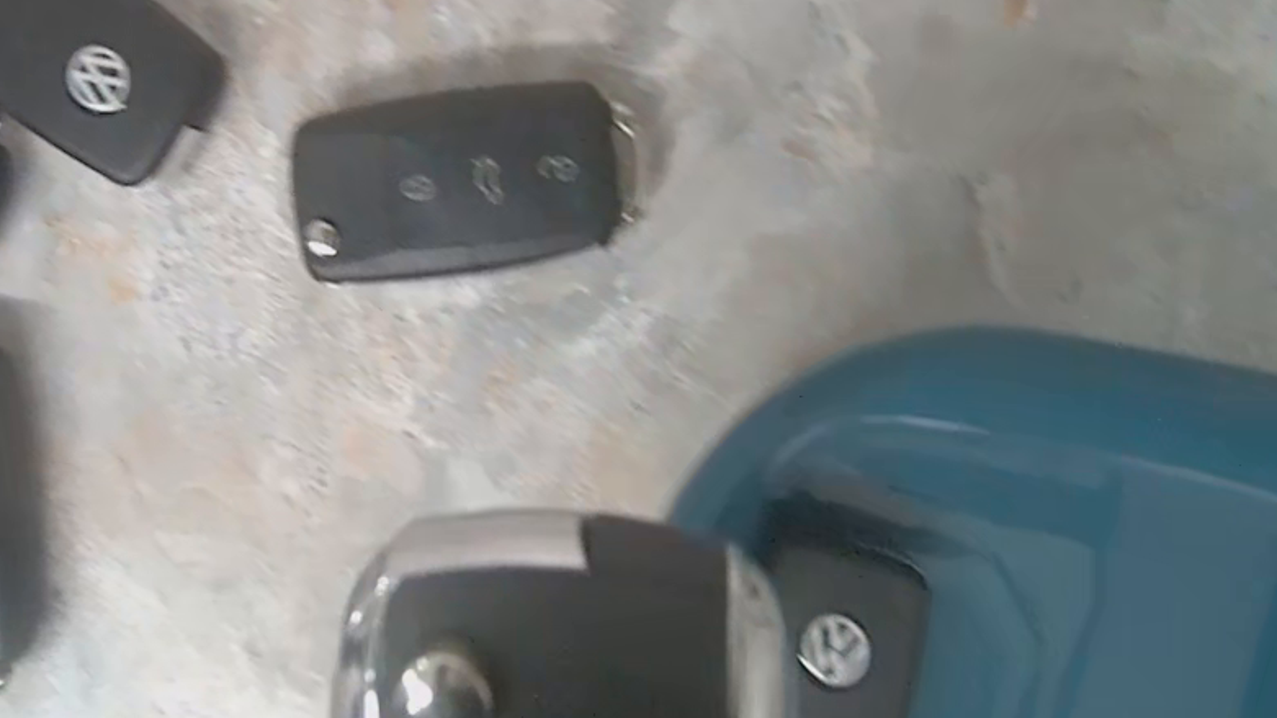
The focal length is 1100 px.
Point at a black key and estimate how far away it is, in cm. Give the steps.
Pixel: (461, 179)
Opposite edges: (293, 196), (620, 166)
Size in the image = √((620 − 293)² + (196 − 166)²) = 328 px
True size ≈ 6.6 cm
Distance from the camera = focal length × true size / size in the image = 1100 × 6.6 / 328 = 22.1 cm
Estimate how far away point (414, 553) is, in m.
0.08
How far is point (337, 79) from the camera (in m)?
0.24
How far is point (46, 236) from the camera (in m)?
0.25
